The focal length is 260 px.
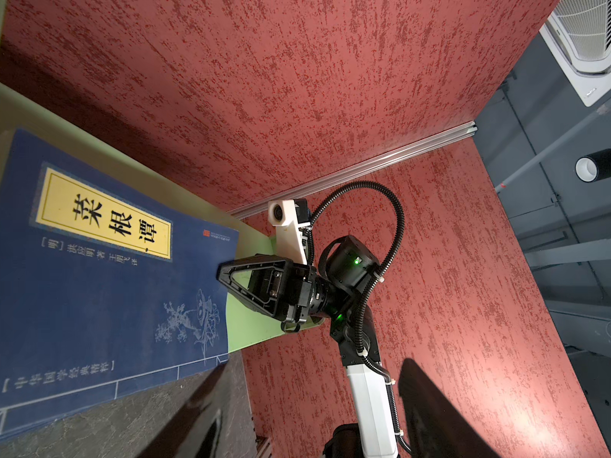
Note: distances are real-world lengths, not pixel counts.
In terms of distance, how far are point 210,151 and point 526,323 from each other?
969 millimetres

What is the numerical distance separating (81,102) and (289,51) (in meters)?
0.34

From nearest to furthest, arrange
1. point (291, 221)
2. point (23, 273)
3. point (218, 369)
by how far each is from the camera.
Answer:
point (218, 369) → point (23, 273) → point (291, 221)

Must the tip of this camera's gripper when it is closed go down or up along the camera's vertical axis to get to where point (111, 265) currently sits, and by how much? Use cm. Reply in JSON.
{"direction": "up", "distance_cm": 2.7}

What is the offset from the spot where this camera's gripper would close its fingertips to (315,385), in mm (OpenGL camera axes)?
(30, -431, -752)

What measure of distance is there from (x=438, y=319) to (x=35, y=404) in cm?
87.0

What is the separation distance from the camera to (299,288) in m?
0.30

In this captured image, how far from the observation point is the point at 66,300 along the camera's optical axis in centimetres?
14.9

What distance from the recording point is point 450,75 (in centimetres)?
56.5

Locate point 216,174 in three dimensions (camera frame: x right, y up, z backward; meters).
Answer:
(-0.243, 0.141, -0.720)

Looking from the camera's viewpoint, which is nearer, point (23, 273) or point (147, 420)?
point (23, 273)

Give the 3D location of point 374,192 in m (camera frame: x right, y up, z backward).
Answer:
(0.245, 0.122, -0.900)

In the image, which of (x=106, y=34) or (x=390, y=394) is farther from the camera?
(x=390, y=394)

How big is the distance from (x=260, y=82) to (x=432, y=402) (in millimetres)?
501

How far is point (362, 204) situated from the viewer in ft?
2.97

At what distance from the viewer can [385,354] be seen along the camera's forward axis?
2.654ft

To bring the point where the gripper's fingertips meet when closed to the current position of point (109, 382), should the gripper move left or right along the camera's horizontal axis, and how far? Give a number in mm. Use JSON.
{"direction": "left", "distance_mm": 124}

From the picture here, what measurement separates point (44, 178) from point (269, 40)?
352 mm

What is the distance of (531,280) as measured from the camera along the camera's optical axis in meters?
0.73

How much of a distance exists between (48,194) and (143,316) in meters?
0.09

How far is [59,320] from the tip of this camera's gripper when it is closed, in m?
0.14

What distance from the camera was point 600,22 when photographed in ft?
4.38

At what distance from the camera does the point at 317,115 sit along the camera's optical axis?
58.7cm

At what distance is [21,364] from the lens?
0.425 ft

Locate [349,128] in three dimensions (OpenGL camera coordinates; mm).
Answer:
(116, 245, -667)

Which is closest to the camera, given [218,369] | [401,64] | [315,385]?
[218,369]

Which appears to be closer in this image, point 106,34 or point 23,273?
point 23,273
